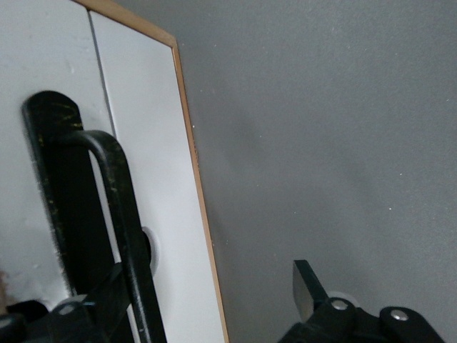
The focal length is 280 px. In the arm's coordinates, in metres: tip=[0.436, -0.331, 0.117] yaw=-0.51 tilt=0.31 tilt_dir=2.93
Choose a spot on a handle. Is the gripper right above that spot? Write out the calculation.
Handle: pixel (117, 192)
Spot straight below the gripper: (257, 213)
Gap right in the picture ≈ -0.031 m
Gap up in the picture ≈ 0.061 m
Picture right, in the arm's axes = (cos(yaw), sin(yaw)) = (cos(-0.51), sin(-0.51)) = (0.873, -0.488)
Picture up, in the arm's axes = (-sin(yaw), cos(yaw)) = (0.488, 0.873)
Move = gap right · picture right + gap up · picture up = -0.031 · (0.873, -0.488) + 0.061 · (0.488, 0.873) = (0.003, 0.068) m
Target = tip + move = (0.436, -0.331) + (0.003, 0.068) = (0.439, -0.263) m
Length of the move = √(0.003² + 0.068²) = 0.068 m
Lined up (within 0.02 m)? 0.068 ≥ 0.02, so no
